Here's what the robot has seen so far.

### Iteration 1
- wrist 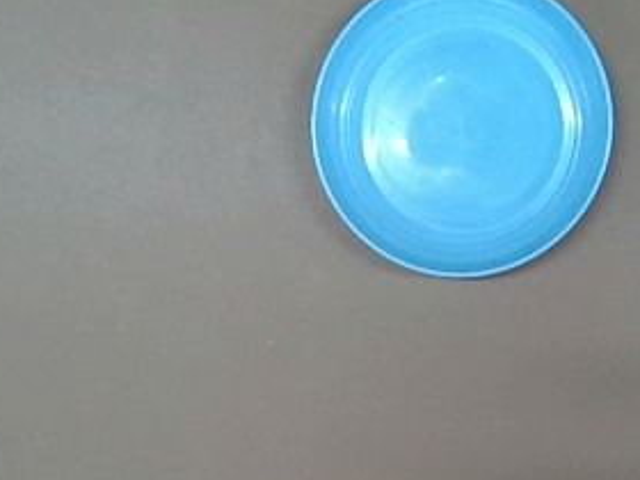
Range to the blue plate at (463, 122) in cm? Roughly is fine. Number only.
61
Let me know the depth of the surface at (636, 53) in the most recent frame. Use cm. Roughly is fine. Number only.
61
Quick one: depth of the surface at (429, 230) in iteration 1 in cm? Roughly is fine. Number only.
61

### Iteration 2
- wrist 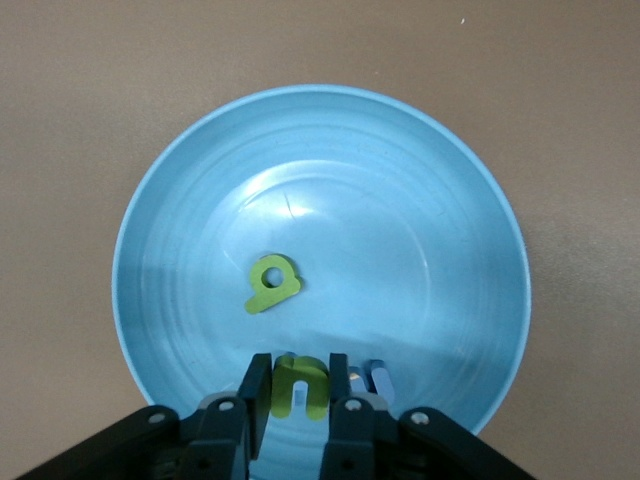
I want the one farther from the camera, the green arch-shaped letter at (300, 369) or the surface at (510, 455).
surface at (510, 455)
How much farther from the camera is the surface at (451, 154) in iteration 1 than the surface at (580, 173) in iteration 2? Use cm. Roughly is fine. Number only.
42
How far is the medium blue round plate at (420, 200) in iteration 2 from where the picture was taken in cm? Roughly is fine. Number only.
19

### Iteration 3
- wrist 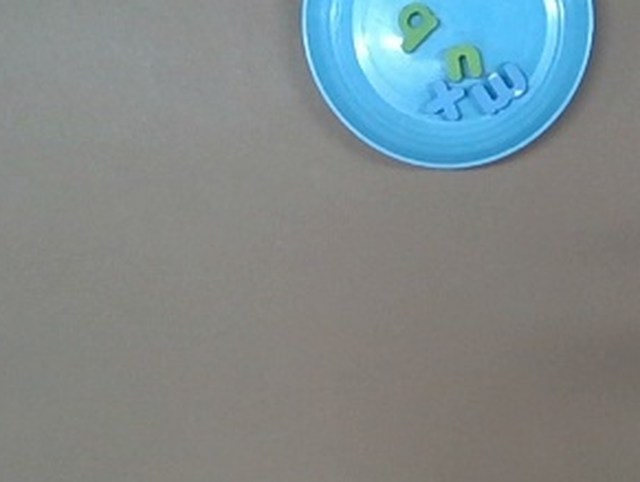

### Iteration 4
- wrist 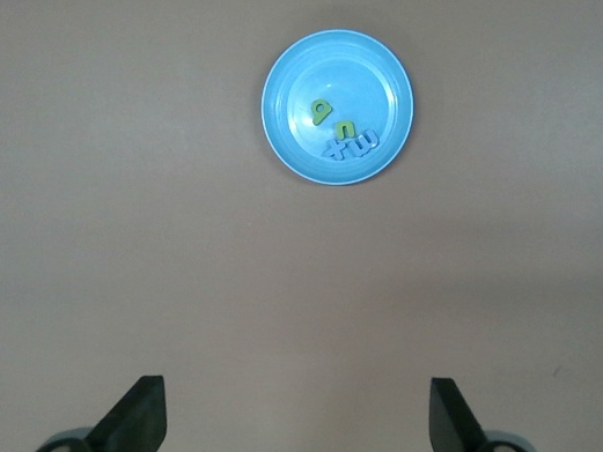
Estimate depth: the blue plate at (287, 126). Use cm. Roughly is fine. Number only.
61
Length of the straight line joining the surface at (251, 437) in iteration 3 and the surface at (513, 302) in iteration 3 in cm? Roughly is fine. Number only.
22
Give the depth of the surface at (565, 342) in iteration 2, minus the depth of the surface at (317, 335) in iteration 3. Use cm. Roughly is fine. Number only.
-45
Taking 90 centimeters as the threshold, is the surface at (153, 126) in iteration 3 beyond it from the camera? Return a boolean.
False
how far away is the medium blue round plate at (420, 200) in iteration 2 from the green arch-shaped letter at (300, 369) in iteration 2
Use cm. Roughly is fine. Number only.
10
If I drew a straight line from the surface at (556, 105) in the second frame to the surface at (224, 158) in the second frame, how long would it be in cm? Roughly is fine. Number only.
16
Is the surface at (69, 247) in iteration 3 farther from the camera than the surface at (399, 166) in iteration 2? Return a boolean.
True
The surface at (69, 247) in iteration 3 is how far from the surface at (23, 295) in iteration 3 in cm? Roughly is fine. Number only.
5
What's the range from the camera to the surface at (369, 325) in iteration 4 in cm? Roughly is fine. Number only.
65
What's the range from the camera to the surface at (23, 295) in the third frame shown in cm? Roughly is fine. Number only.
68
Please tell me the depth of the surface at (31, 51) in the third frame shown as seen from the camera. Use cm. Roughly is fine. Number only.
65
